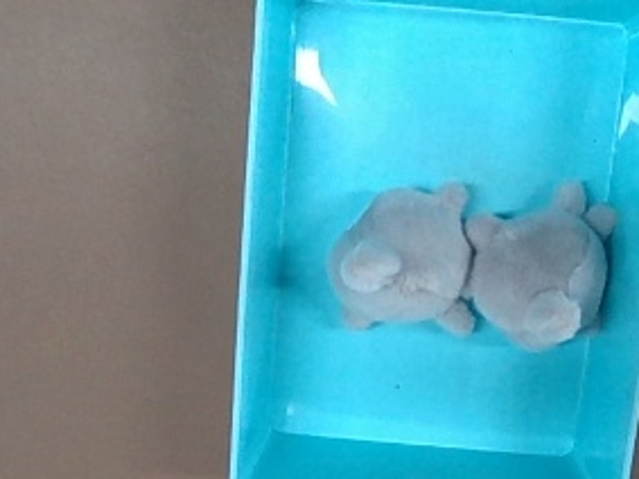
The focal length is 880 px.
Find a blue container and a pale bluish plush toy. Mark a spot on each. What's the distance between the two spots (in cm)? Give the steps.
Blue container: at (400, 75), depth ≈ 58.3 cm
Pale bluish plush toy: at (400, 263), depth ≈ 53.3 cm
Difference in the image plane ≈ 12.8 cm
Depth difference = 58.3 − 53.3 = 5.0 cm
Straight-line distance = √(difference in the image plane² + depth difference²) = √(12.8² + 5.0²) = 13.7 cm
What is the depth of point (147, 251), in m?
0.609
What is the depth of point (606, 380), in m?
0.578
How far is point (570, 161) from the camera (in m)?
0.593
